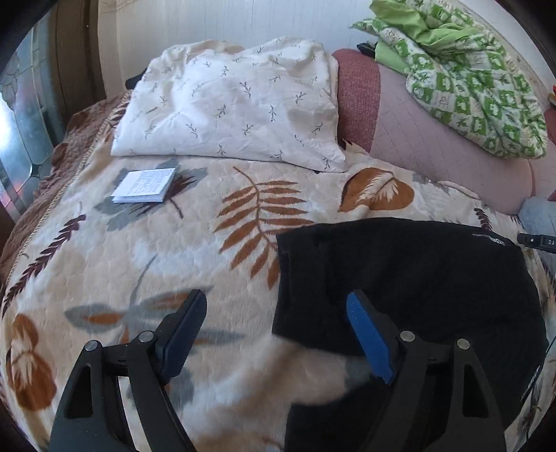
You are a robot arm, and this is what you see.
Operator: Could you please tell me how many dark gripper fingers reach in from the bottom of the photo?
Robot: Two dark gripper fingers reach in from the bottom of the photo.
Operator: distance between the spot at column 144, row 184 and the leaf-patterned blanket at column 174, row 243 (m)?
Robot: 0.110 metres.
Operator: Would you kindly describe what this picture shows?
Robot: Two dark gripper fingers are held over a bed or sofa with a leaf-patterned cover, on which lie a white patterned pillow, a small pale rectangular item, a black garment and a green-and-white patterned cloth.
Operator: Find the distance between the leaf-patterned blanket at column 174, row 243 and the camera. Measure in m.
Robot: 0.200 metres.
